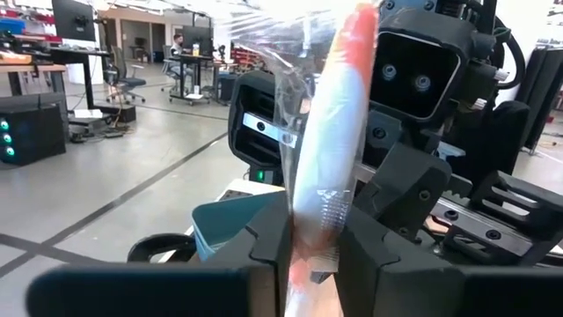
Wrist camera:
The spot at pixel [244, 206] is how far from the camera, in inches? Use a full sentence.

The z-distance from the camera to the spot at pixel [244, 206] is 20.5 in.

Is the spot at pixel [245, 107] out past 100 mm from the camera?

yes

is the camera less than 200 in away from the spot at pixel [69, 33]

yes

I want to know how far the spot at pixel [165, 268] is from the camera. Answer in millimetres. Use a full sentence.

The range from the camera to the spot at pixel [165, 268] is 35 mm.

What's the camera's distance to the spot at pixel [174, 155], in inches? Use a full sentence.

The spot at pixel [174, 155] appears at a camera distance of 127.2 in.

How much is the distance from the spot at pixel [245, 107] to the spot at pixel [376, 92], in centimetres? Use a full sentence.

The Euclidean distance from the spot at pixel [245, 107] to the spot at pixel [376, 92] measures 8.3 cm.

